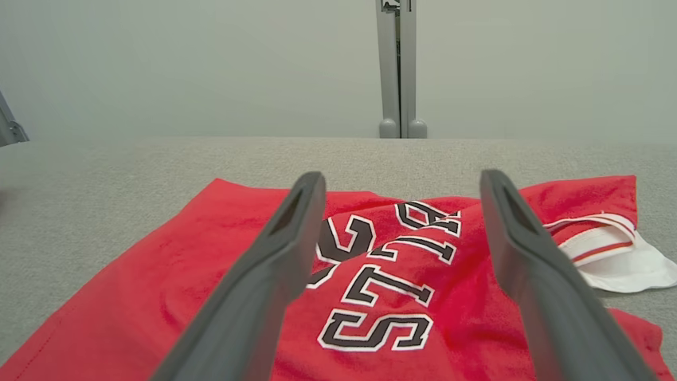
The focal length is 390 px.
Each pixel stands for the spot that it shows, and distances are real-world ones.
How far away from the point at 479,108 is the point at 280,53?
43.6cm

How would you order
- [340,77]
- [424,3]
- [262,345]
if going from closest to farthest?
[262,345] < [424,3] < [340,77]

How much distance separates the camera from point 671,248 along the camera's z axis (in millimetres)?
296

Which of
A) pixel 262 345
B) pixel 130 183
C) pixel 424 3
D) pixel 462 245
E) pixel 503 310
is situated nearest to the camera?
pixel 262 345

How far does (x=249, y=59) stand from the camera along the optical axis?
2.779 ft

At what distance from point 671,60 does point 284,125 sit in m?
0.803

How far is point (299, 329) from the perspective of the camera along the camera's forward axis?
10.10 inches

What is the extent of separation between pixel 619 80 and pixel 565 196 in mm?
573

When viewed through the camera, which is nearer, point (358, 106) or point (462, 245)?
point (462, 245)

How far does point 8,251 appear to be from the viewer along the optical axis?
389mm

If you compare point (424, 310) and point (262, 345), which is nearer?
point (262, 345)

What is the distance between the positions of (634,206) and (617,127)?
588 mm

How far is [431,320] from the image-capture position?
0.817ft

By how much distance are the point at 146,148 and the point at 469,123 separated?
1.985ft

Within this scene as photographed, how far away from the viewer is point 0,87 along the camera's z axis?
1.041m

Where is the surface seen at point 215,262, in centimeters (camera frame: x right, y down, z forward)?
(-9.4, 5.5, 32.5)

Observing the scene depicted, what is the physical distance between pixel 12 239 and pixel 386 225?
1.174ft

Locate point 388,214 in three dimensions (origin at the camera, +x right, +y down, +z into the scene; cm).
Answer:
(4.0, 1.9, 30.9)

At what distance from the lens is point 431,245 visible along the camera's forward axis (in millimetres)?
268

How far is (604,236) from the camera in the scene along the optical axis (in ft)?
0.875

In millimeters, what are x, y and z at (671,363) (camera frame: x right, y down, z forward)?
(207, 109, 226)

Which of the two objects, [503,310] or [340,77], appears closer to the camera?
[503,310]

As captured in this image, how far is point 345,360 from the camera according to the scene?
24.1cm
